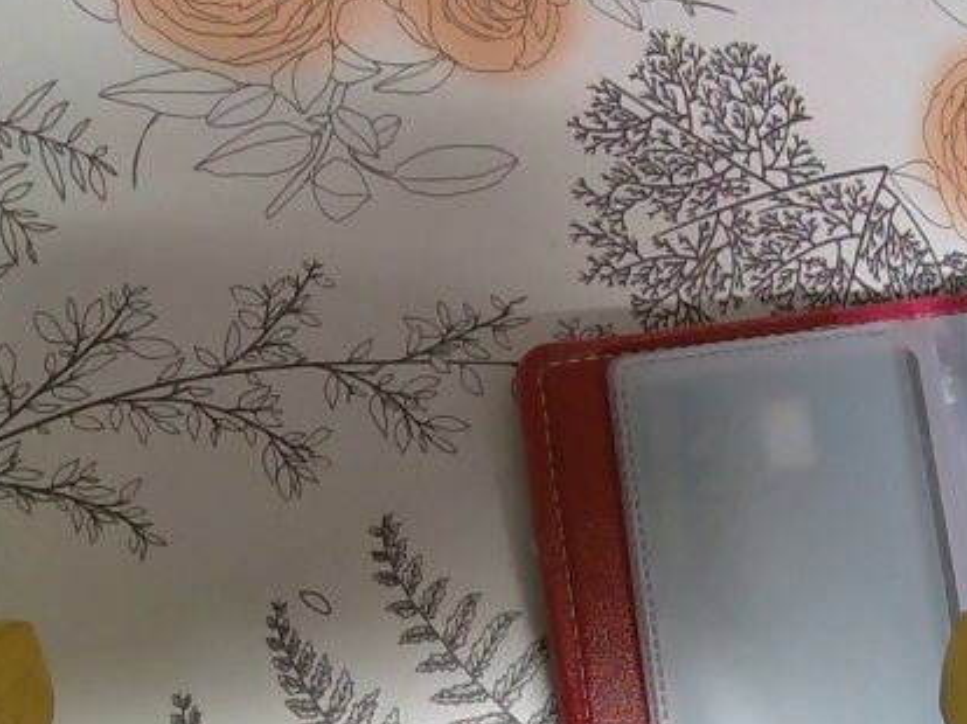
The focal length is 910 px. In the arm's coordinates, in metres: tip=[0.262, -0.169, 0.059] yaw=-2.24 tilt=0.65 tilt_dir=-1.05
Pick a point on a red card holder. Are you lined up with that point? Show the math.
Red card holder: pixel (561, 374)
Going straight down, the gripper lands at: (411, 595)
Gap right in the image ≈ 0.022 m
Gap up in the image ≈ 0.033 m
Image right, in the arm's axes = (cos(yaw), sin(yaw)) = (cos(-2.24), sin(-2.24)) = (-0.620, -0.784)
Image up, in the arm's axes = (-sin(yaw), cos(yaw)) = (0.784, -0.620)
Move = gap right * image right + gap up * image up = 0.022 * (-0.620, -0.784) + 0.033 * (0.784, -0.620) = (0.012, -0.038) m
Goal = tip + move = (0.262, -0.169) + (0.012, -0.038) = (0.274, -0.207) m
Length of the move = sqrt(0.012^2 + (-0.038)^2) = 0.040 m
Lined up (within 0.02 m)? 0.040 >= 0.02, so no
